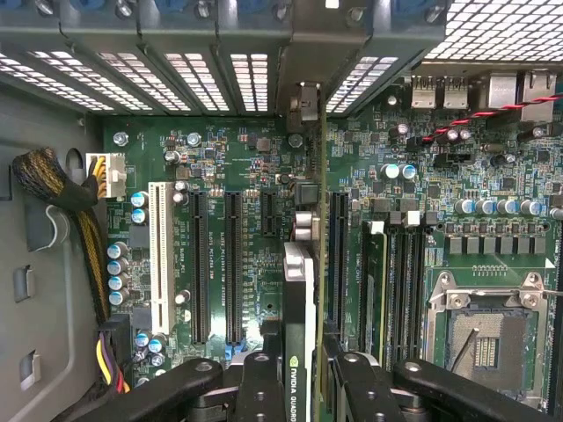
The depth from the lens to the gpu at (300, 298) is 12.9 cm.
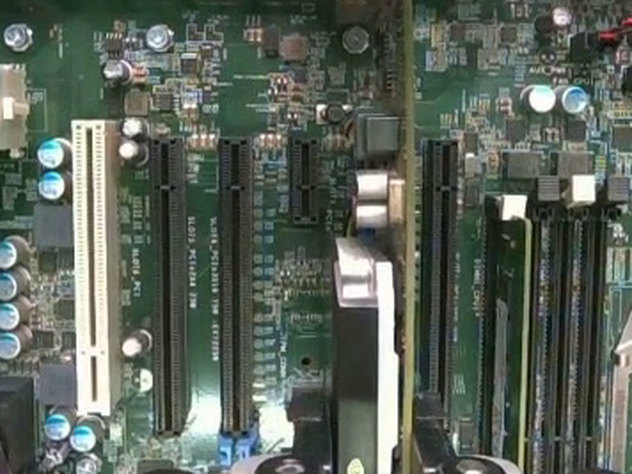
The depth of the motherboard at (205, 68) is 20.8 cm.
